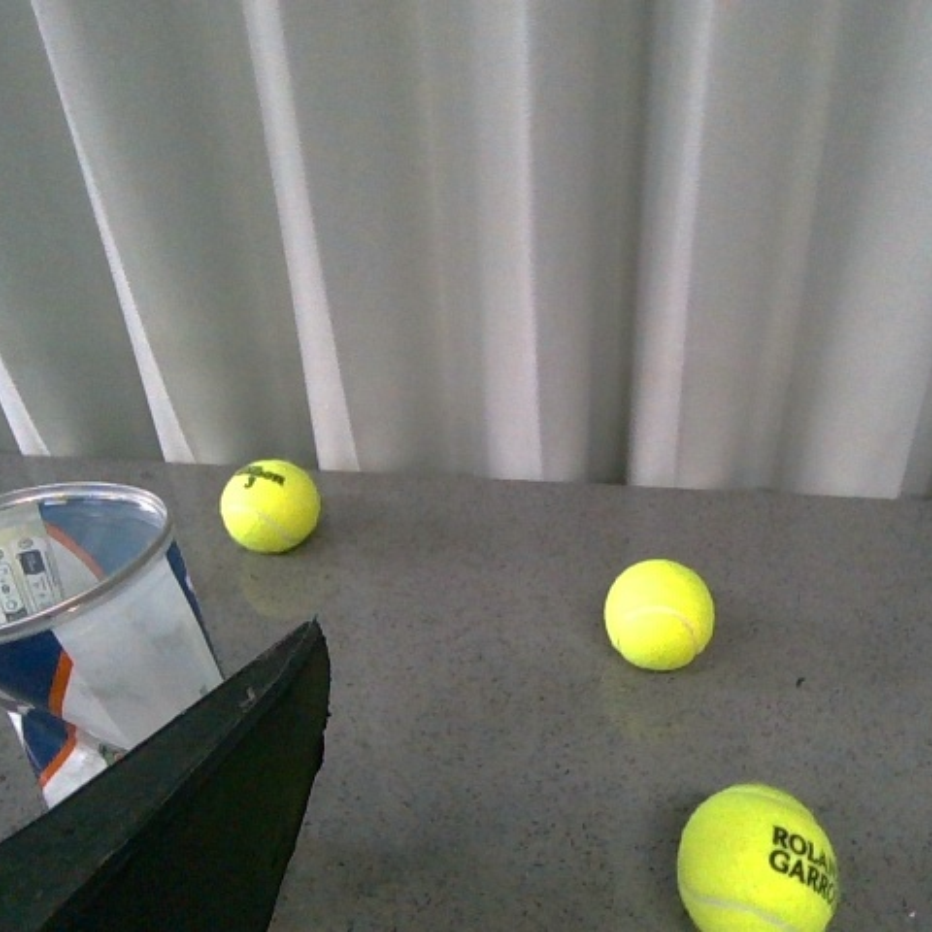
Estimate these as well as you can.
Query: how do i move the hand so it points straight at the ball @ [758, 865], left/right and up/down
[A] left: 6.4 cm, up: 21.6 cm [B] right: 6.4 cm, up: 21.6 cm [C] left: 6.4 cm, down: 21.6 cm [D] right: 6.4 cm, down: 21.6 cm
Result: D
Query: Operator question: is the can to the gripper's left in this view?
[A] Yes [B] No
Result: A
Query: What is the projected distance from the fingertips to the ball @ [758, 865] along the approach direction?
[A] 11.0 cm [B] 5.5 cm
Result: A
